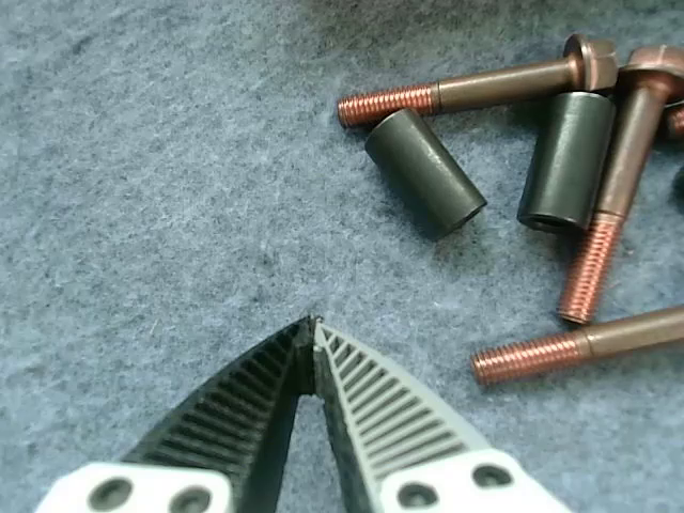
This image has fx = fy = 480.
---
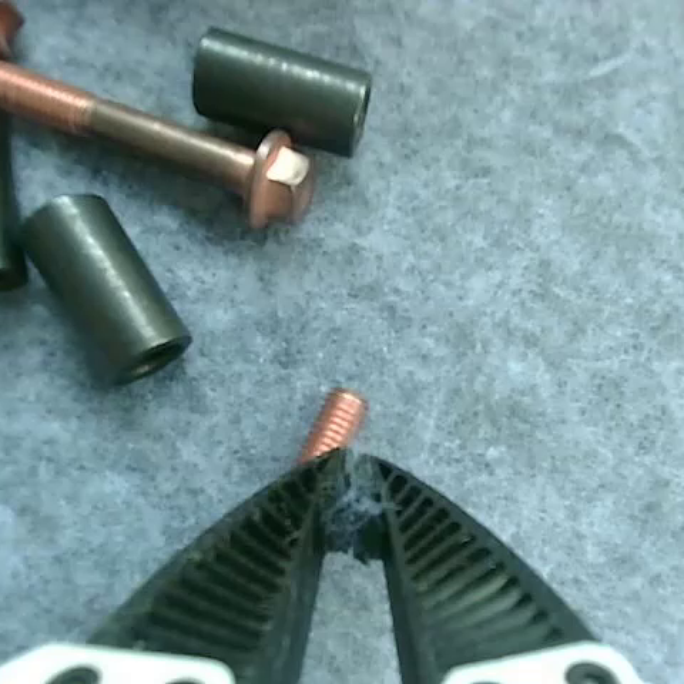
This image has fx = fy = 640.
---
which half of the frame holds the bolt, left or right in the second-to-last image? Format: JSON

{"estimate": "right"}

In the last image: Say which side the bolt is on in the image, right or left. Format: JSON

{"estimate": "left"}

